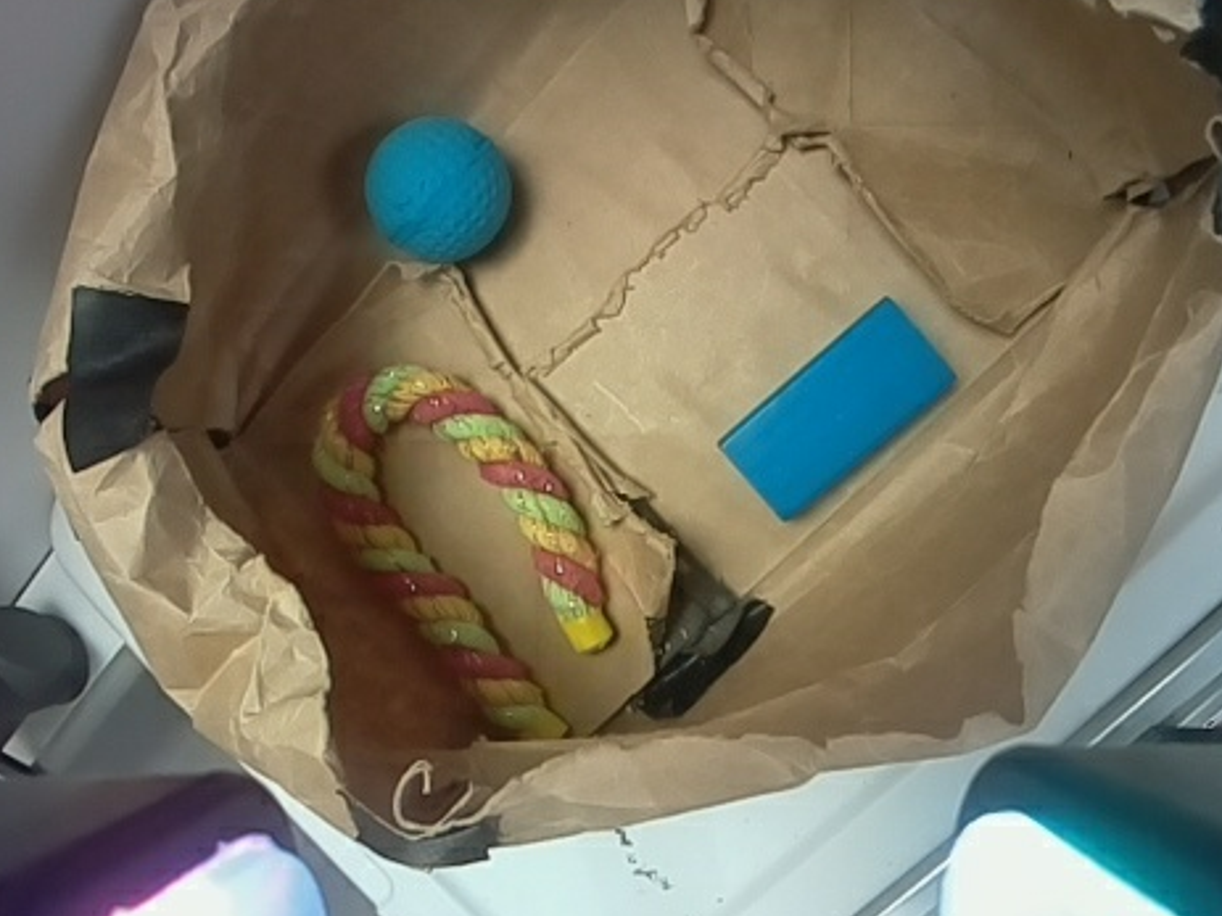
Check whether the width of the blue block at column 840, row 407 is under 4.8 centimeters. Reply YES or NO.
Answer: YES
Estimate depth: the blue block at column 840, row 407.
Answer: Approximately 24.3 centimeters
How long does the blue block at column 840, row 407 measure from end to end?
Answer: Approximately 6.3 centimeters
